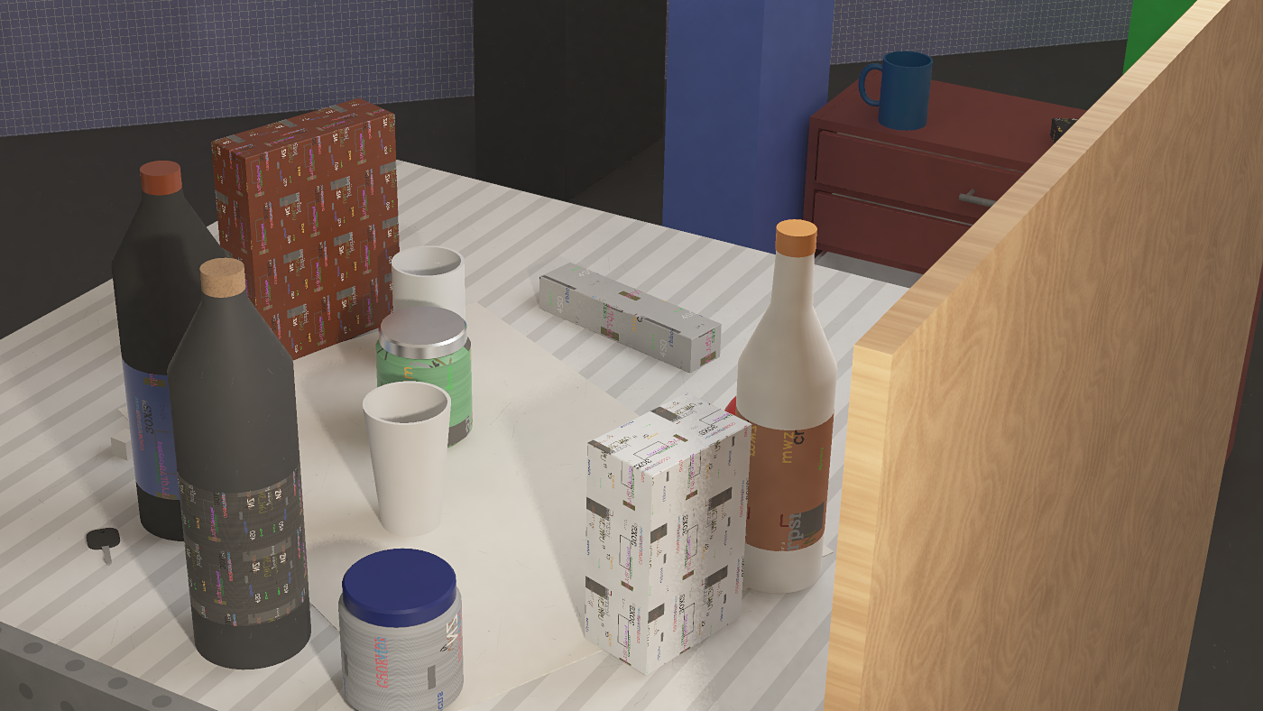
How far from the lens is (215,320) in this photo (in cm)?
137.8

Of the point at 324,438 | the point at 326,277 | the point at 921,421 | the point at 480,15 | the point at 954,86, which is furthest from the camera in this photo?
the point at 480,15

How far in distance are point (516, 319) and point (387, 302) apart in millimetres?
129

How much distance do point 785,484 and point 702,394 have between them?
1.115 ft

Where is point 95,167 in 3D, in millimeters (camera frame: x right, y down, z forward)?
(-1172, -411, 4375)

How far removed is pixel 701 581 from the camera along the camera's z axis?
1499mm

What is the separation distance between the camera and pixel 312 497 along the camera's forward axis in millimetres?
1697

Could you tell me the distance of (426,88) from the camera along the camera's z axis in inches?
187.29

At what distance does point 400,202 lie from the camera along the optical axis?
223.9cm

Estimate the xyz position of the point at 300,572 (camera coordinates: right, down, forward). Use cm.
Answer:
(-24.5, 16.1, 148.5)

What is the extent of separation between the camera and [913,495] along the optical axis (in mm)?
1055

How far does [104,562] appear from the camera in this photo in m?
1.607

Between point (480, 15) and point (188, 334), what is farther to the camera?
point (480, 15)

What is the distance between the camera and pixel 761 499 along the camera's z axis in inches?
61.01

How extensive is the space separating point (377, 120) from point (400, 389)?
1.115 feet

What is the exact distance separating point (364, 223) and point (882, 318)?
99.3 centimetres

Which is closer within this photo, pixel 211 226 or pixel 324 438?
pixel 324 438
